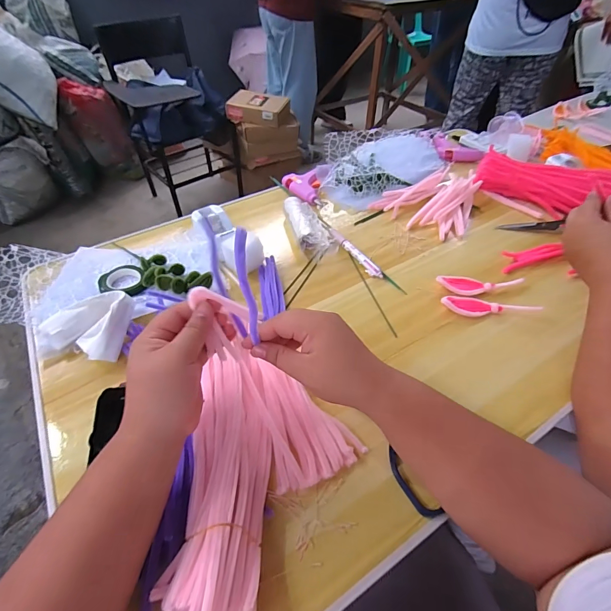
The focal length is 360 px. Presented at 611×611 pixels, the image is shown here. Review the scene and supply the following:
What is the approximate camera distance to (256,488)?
1.065 feet

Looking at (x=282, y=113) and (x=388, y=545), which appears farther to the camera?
(x=282, y=113)

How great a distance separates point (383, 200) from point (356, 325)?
0.969 feet

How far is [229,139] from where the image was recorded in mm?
1756

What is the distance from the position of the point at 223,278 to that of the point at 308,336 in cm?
27.9

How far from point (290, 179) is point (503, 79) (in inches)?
52.47

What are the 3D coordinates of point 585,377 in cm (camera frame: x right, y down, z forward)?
(30.7, 7.9, 39.4)

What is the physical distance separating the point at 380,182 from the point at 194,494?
0.583 metres

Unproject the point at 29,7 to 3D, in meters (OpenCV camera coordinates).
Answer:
(-1.399, -1.512, 1.824)

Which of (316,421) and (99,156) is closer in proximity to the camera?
(316,421)

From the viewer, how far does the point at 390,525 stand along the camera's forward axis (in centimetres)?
32.0

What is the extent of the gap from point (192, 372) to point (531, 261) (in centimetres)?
50.5

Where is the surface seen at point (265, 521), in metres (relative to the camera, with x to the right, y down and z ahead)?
(-0.036, 0.193, 0.322)

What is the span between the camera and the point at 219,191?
2.110 m

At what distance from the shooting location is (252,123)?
5.523ft

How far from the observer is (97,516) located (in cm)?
25.0

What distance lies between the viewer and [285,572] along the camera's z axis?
11.75 inches

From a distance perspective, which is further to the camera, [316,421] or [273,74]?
[273,74]

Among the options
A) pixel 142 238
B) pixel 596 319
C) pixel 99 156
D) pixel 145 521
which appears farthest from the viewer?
pixel 99 156

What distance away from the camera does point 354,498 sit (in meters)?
0.336

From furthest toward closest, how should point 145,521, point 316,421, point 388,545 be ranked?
point 316,421
point 388,545
point 145,521

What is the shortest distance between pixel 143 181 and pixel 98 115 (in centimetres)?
37.7

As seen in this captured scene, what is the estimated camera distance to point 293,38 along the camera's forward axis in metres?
1.796
